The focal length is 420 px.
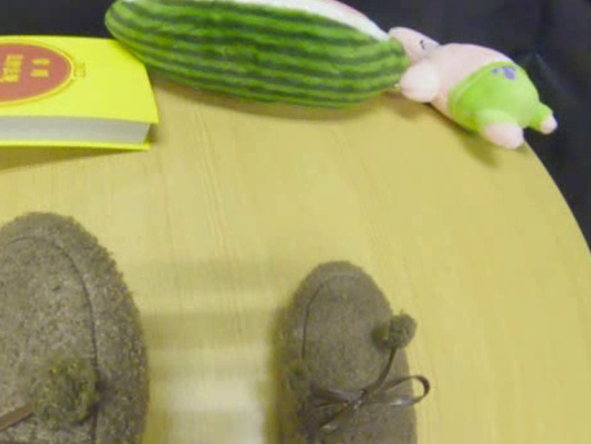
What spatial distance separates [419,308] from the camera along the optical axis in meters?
0.29

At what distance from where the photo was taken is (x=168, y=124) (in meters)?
0.34

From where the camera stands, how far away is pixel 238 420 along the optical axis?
210 mm

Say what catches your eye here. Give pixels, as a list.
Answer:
- fuzzy brown slipper (39, 360)
- watermelon plush (259, 43)
- wooden table (479, 269)
- pink-and-green plush toy (479, 88)

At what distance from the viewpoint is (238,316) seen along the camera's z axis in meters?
0.25
